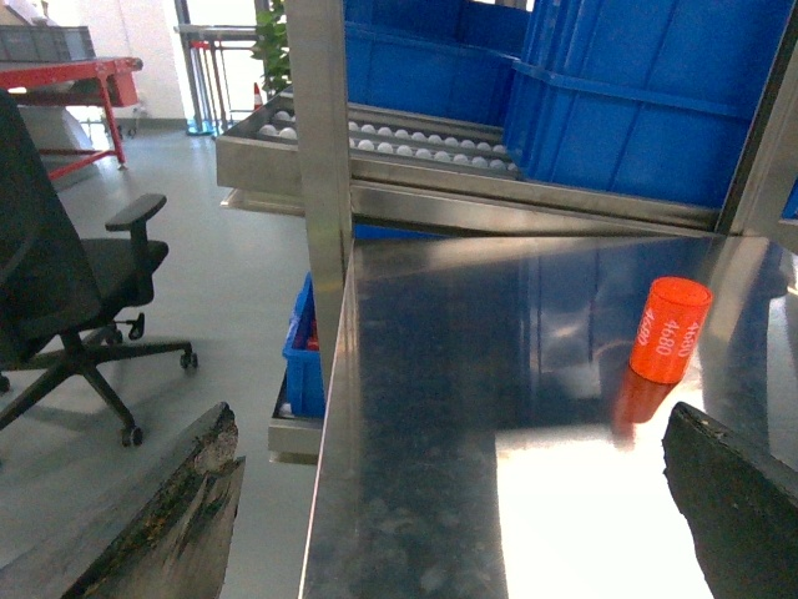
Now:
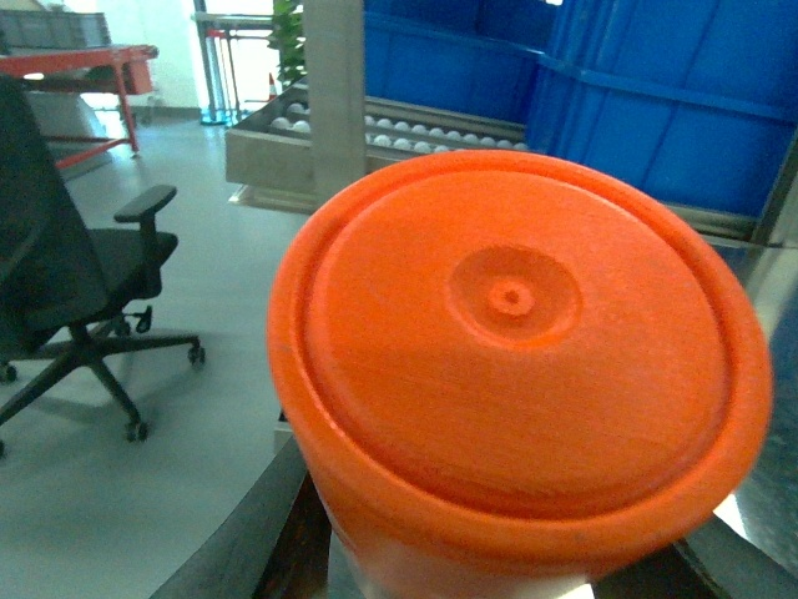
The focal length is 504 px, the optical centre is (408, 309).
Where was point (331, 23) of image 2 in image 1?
[313, 34]
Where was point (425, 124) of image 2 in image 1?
[407, 128]
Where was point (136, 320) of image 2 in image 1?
[129, 327]
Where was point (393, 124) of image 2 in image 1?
[376, 129]
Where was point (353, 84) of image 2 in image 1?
[337, 91]
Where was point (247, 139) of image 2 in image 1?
[236, 145]
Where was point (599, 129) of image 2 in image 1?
[569, 129]
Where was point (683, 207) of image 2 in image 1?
[651, 201]
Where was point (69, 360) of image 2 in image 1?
[62, 368]
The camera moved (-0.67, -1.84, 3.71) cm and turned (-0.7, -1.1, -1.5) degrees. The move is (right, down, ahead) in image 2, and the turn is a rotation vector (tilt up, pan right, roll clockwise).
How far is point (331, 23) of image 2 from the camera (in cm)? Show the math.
Same point in image 1: (313, 34)
Lens distortion: small
Without the rotation = (313, 34) rotated by (0.7, 1.1, 1.5) degrees = (330, 25)
Parallax in y = 25 − 23 = 2 px, too small to triangulate
Estimated depth ≈ 54.8 cm
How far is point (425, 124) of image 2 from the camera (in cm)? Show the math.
Same point in image 1: (407, 128)
Lens distortion: small
Without the rotation = (407, 128) rotated by (0.7, 1.1, 1.5) degrees = (422, 121)
Parallax in x = 422 − 425 = -3 px, too small to triangulate
Estimated depth ≈ 105.8 cm
